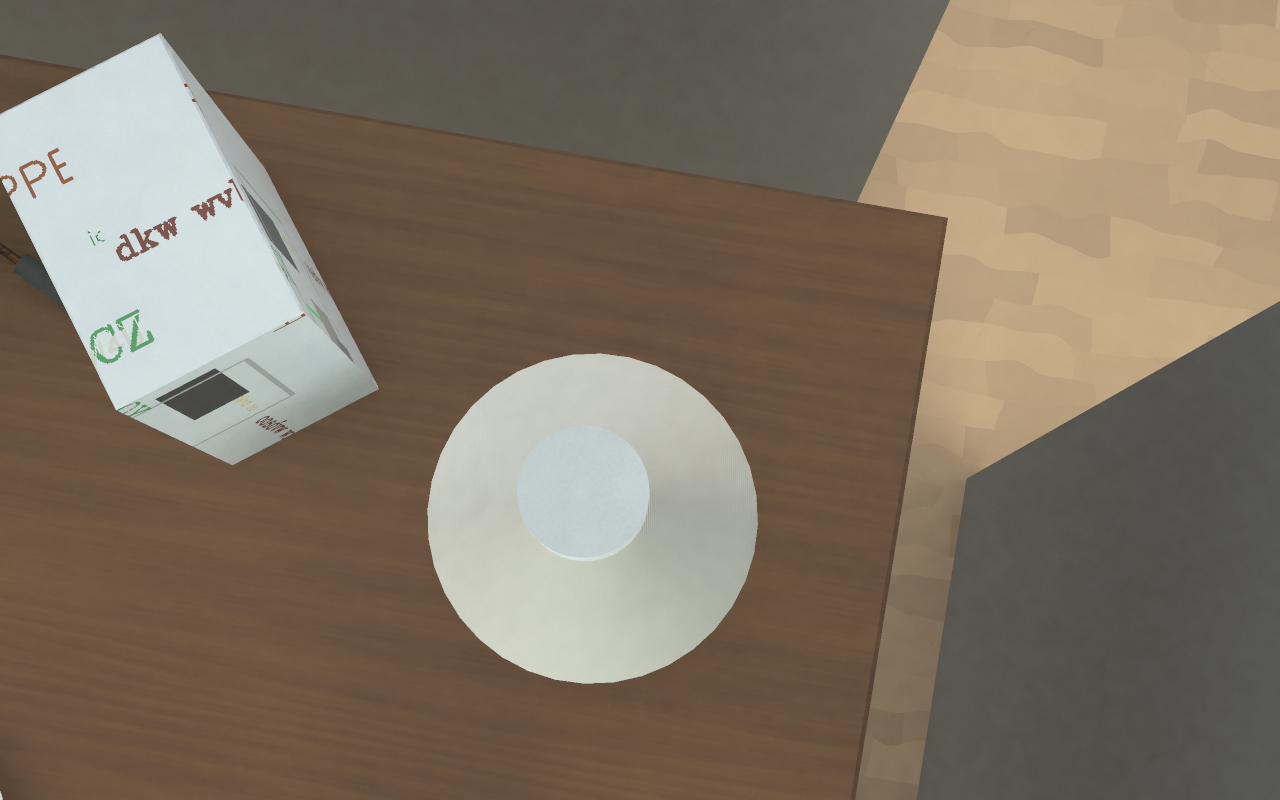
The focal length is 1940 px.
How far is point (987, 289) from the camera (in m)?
1.697
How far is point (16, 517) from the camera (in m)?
0.750
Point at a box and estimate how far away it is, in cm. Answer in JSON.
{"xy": [177, 257], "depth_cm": 59.2}
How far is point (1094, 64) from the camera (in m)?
1.724
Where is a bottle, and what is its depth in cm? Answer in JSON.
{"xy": [592, 518], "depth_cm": 43.8}
